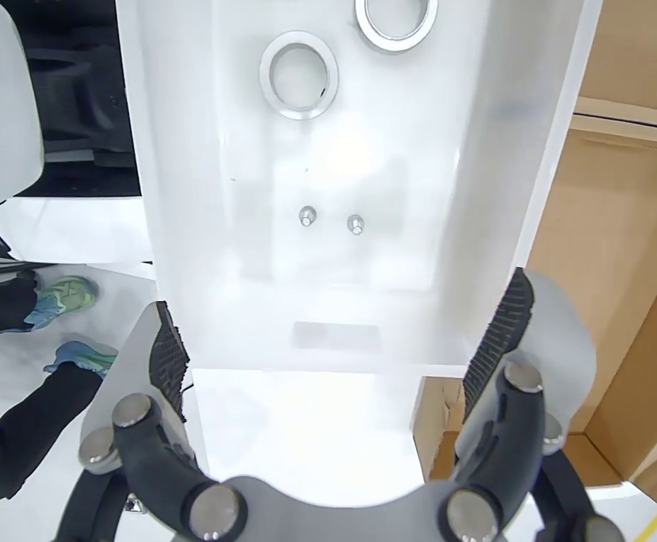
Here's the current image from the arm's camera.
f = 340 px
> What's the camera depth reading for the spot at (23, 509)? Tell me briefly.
Estimated at 62.5 inches.
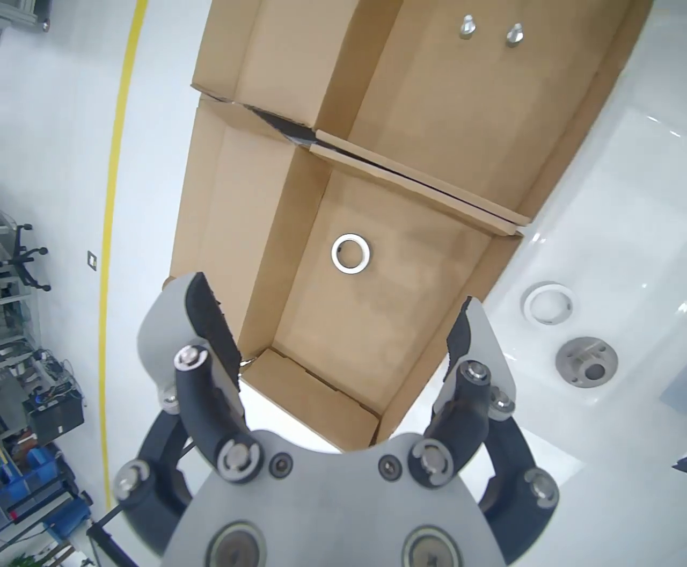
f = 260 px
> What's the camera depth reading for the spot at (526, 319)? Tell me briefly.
Estimated at 10.6 inches.
